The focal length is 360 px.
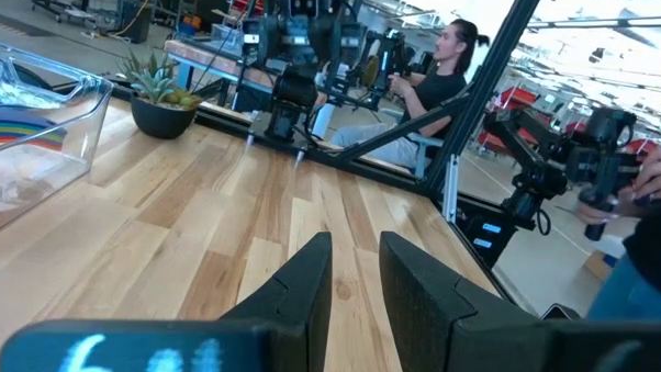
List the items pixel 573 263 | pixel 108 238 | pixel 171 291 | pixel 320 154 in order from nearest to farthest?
pixel 171 291
pixel 108 238
pixel 320 154
pixel 573 263

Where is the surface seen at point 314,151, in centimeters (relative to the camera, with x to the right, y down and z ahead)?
(-3.4, -7.2, 75.9)

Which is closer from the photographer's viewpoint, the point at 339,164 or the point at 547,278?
the point at 339,164

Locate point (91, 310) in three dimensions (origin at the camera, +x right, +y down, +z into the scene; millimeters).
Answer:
(-181, 94, 264)

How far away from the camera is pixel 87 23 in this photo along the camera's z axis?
4.241 meters

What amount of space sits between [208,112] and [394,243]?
755 mm

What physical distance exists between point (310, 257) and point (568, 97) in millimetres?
5022

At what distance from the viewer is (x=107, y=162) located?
460mm

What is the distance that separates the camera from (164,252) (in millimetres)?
347

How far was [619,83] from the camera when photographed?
12.947 feet

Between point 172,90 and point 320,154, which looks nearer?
point 172,90

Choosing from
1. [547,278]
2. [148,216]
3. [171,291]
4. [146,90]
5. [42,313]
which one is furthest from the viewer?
[547,278]

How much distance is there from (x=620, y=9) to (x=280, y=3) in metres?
4.830

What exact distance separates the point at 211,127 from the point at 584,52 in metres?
4.730

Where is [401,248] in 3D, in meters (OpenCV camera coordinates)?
(0.018, 0.016, 0.093)

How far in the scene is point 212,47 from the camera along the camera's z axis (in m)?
1.875

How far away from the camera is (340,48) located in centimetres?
52.6

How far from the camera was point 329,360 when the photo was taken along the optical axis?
299 mm

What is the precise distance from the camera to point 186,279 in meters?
0.325

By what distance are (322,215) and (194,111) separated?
11.33 inches

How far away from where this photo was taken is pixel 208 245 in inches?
15.04

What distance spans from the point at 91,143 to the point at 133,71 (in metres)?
0.192
